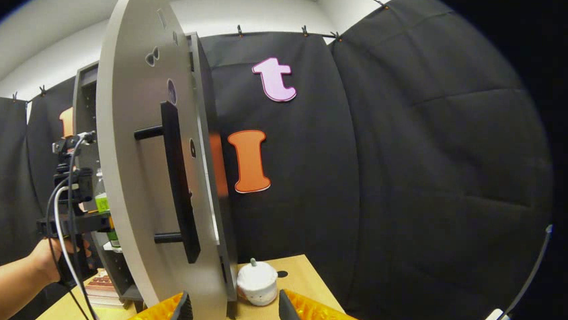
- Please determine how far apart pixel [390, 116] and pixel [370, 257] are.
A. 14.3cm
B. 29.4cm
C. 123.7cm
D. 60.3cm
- D
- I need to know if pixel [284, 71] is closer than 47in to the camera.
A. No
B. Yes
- B
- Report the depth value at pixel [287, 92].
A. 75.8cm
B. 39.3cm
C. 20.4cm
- A
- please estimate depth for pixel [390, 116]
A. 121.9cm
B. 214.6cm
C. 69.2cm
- C
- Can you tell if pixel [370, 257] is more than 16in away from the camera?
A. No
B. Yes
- B
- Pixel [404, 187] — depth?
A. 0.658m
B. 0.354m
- A
